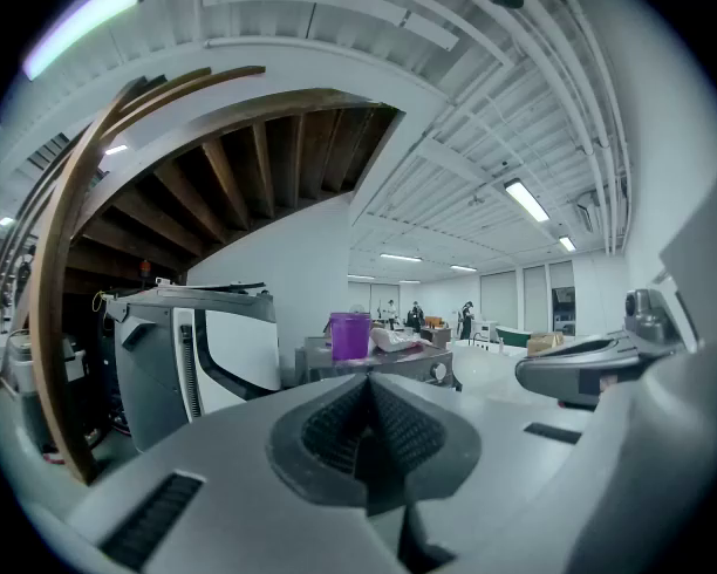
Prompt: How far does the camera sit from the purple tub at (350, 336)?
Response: 0.617 m.

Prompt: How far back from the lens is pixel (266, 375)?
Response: 0.607 m.

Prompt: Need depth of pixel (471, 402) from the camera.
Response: 0.061 m.

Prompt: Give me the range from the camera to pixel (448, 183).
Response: 1.919 m.

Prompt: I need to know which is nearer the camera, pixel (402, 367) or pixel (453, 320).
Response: Pixel (402, 367).

